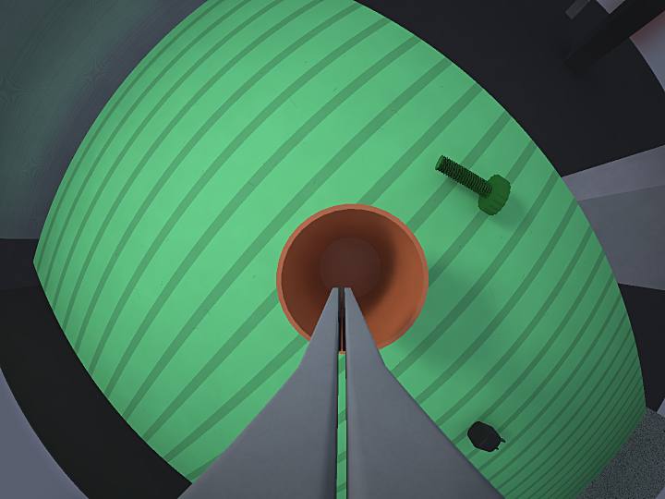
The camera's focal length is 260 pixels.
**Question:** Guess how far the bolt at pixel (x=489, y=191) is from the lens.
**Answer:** about 20.6 cm

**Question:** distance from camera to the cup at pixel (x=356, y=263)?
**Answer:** about 23.4 cm

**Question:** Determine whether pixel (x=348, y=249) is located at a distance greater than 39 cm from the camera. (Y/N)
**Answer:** N

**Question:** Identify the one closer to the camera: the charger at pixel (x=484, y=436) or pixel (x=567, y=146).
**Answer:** the charger at pixel (x=484, y=436)

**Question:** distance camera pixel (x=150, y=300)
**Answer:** about 25.0 cm

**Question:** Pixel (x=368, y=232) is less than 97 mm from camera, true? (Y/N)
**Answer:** N

